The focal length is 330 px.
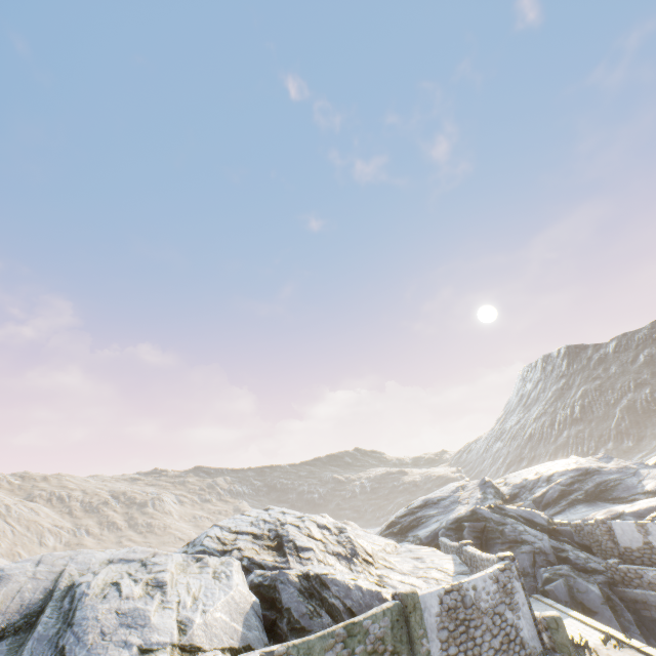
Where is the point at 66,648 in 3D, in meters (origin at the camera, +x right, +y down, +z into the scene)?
(-6.44, 7.87, 8.06)

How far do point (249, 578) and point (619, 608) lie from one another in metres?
19.4

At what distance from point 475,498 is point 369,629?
22196 mm

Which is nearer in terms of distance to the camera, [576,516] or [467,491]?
[576,516]

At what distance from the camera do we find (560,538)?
845 inches

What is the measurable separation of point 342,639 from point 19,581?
34.9 feet

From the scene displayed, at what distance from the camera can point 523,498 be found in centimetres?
3077

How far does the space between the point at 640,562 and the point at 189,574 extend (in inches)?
927

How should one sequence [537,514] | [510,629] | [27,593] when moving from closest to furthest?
[27,593], [510,629], [537,514]

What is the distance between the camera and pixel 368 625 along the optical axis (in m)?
9.67

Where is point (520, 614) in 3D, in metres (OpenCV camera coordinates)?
(7.35, 10.95, 12.54)

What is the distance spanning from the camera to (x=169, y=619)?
9133mm

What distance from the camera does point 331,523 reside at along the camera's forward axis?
22250 millimetres

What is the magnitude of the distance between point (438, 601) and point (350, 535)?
9.70 m

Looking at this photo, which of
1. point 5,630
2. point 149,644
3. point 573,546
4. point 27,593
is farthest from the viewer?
point 573,546

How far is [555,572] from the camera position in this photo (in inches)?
739

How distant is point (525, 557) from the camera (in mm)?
20016

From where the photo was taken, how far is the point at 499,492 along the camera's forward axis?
101ft

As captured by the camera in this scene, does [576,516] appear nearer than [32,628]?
No

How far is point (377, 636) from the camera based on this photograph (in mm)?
9656

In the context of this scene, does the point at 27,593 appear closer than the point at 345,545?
Yes

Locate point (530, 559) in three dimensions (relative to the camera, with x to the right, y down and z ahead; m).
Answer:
(12.27, 14.01, 19.88)

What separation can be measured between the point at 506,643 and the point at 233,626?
379 inches
